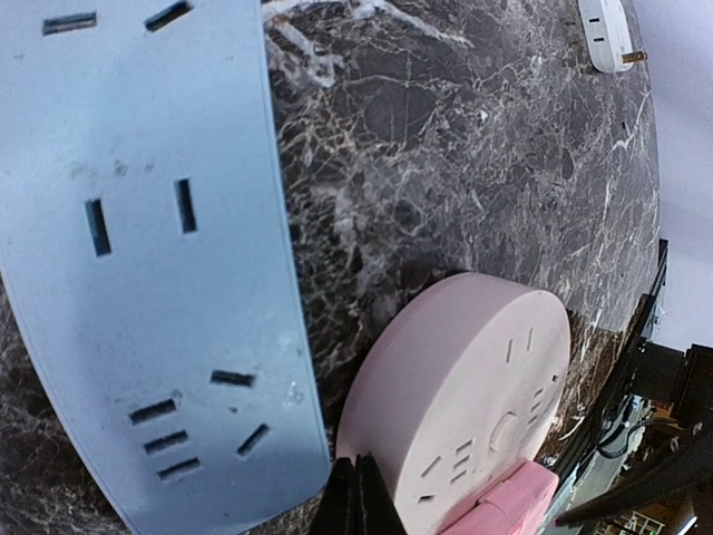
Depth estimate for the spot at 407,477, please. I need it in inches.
3.4
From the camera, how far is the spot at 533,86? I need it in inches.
5.6
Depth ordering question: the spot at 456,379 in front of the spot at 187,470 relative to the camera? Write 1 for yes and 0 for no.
0
